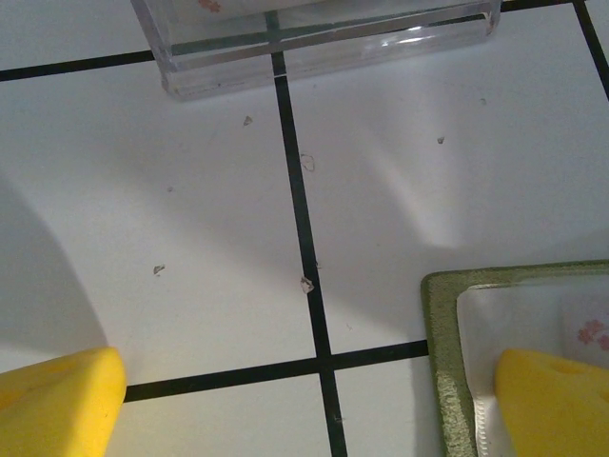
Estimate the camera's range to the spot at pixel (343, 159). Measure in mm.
110 mm
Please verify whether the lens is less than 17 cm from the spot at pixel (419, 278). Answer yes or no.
yes
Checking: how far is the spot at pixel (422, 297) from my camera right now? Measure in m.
0.101 m
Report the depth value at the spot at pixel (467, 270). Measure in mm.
103 mm
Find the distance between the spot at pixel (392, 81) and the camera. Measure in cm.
11.6 cm
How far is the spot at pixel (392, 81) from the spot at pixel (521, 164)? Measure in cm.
4.6 cm
